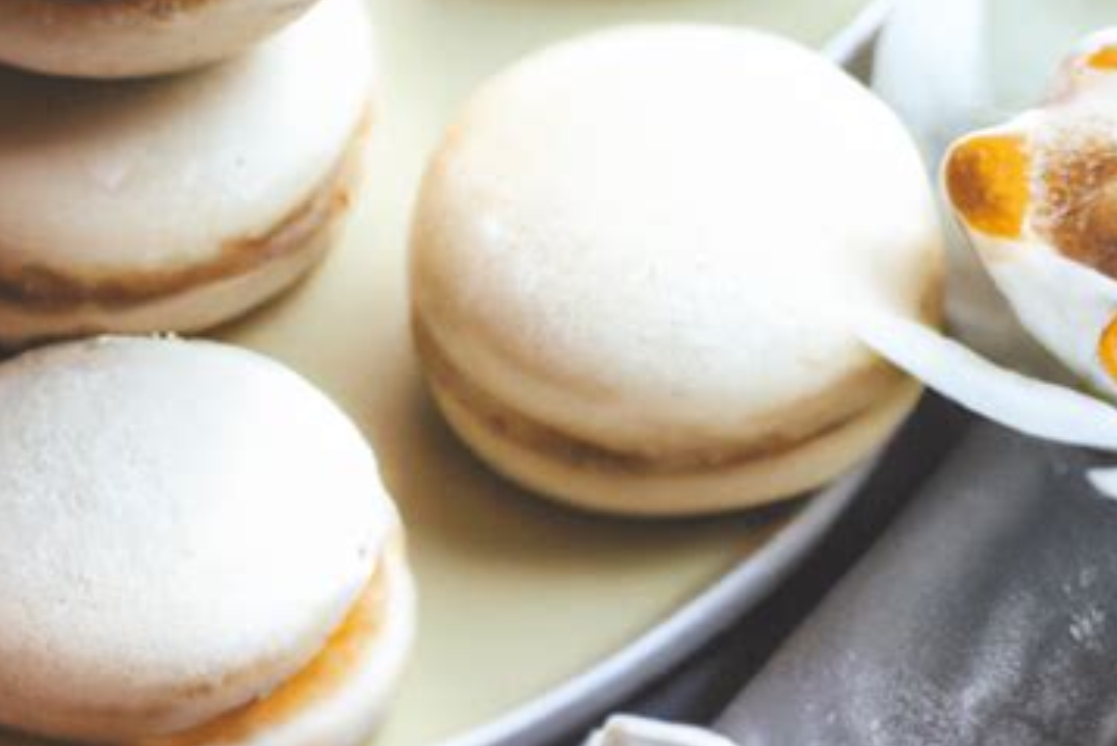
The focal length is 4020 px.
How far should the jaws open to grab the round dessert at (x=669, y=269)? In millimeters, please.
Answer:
~43 mm
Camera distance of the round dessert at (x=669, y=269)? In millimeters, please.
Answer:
~327 mm
